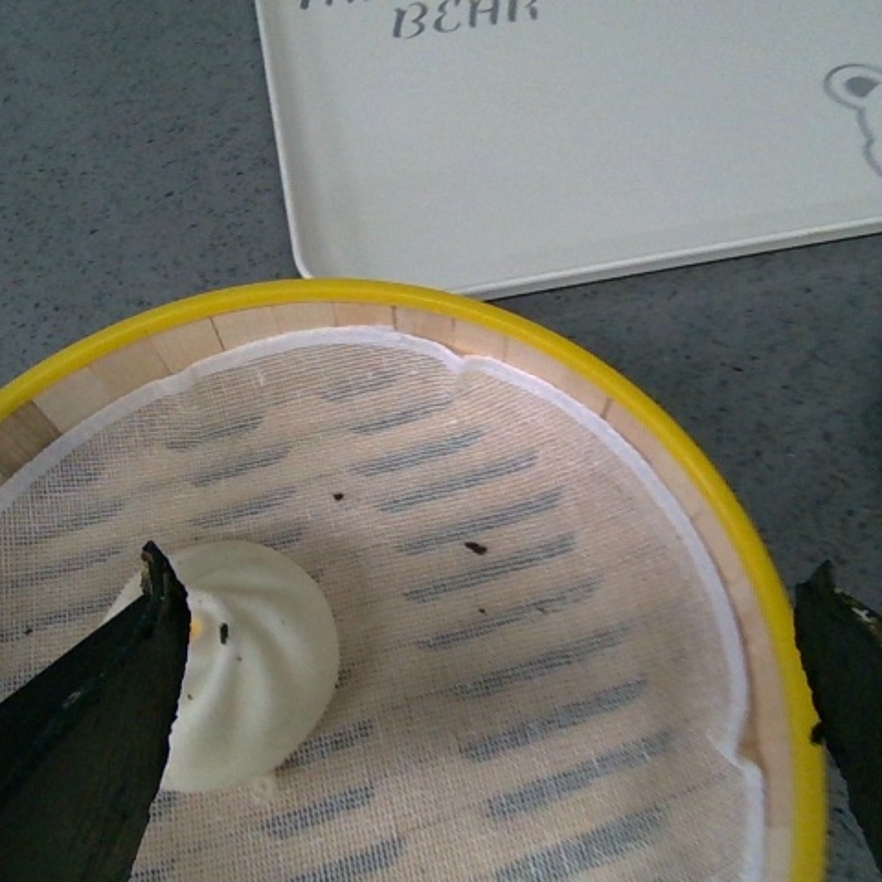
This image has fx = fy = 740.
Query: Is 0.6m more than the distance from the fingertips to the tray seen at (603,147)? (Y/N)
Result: Y
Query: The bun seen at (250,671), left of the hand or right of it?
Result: Hmm, left.
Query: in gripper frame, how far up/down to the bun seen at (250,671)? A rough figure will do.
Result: Shift 5cm down.
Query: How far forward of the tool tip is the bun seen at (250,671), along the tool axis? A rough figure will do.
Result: Still 3cm.
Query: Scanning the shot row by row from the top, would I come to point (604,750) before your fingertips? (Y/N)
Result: N.
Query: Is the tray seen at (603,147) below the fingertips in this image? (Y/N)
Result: N.
